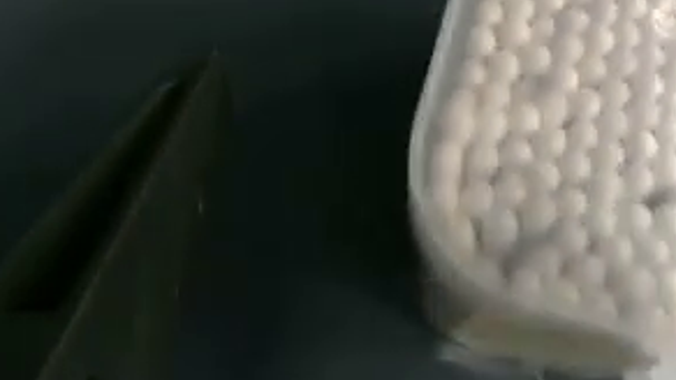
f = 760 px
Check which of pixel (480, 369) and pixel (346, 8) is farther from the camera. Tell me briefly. Between pixel (480, 369) and pixel (346, 8), the one lying at greater depth is pixel (346, 8).
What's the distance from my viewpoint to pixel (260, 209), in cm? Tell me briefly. From the lens, pixel (260, 209) is about 17.3 centimeters away.
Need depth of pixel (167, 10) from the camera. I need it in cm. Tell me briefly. In camera coordinates, pixel (167, 10) has a depth of 18.8 centimeters.
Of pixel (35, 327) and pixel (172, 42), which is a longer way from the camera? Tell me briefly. When pixel (35, 327) and pixel (172, 42) are compared by camera distance, the farther is pixel (172, 42).
